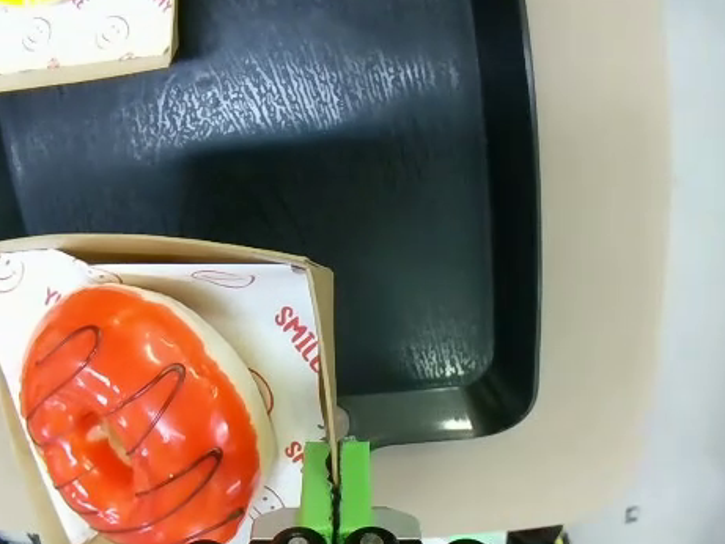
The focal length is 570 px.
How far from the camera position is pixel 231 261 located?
0.485 feet

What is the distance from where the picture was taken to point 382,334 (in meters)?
0.303

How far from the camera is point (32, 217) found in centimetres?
28.1

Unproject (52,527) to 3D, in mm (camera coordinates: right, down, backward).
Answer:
(-118, 96, -179)

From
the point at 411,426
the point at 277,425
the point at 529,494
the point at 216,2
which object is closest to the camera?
the point at 277,425

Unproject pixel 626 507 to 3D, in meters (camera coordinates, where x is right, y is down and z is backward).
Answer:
(0.798, 0.677, -1.466)

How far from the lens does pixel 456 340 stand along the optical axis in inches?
11.94

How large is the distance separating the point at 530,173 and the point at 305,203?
0.355ft

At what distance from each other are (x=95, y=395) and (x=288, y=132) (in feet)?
0.548

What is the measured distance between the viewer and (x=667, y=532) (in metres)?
1.504

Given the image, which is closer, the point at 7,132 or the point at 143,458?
the point at 143,458

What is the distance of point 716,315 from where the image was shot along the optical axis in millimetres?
1238

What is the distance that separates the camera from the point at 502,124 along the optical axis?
0.826 ft

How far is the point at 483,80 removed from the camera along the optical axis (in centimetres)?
25.4

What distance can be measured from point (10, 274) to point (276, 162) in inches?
5.75

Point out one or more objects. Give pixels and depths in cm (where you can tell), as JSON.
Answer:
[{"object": "black tray", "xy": [338, 121], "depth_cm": 26.3}, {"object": "red-glazed donut", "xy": [143, 414], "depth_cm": 13.3}, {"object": "cardboard box", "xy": [27, 450]}]

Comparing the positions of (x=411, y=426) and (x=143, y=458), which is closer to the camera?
(x=143, y=458)

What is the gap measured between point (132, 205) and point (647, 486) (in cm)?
163.5
